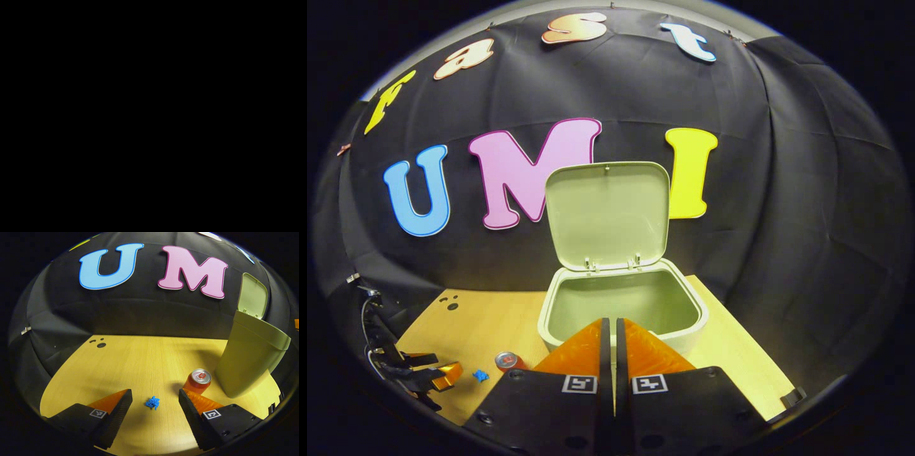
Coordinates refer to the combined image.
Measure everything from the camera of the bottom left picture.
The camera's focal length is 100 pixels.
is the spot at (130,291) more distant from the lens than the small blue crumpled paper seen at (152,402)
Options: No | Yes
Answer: Yes
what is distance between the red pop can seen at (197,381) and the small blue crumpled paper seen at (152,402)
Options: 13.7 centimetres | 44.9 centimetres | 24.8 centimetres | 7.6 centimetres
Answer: 13.7 centimetres
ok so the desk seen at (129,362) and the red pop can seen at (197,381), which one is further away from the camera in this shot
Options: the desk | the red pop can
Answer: the desk
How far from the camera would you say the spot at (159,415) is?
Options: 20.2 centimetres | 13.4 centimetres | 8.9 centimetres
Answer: 20.2 centimetres
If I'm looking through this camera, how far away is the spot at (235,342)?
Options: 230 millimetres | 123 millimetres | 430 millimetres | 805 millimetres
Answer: 230 millimetres
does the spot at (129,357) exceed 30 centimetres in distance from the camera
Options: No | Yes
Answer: Yes
